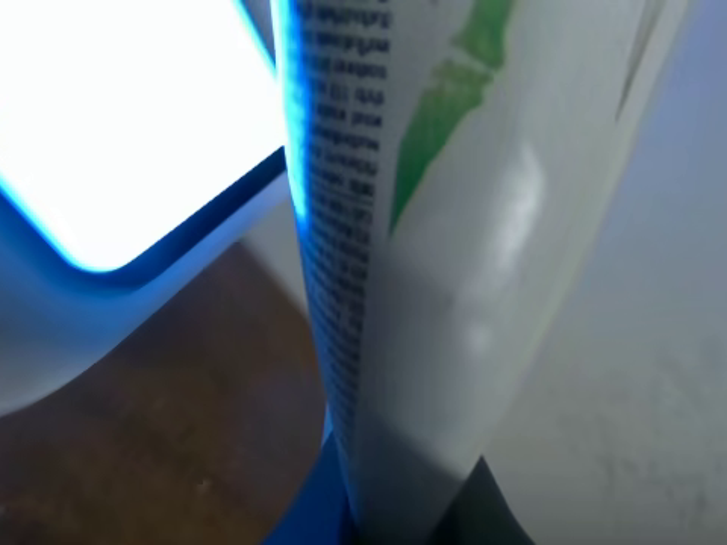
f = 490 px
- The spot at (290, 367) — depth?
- 29.0 cm
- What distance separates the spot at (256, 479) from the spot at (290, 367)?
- 6.5 cm
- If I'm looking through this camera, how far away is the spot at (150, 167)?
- 13.7 cm
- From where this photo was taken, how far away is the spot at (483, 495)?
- 6.2 cm
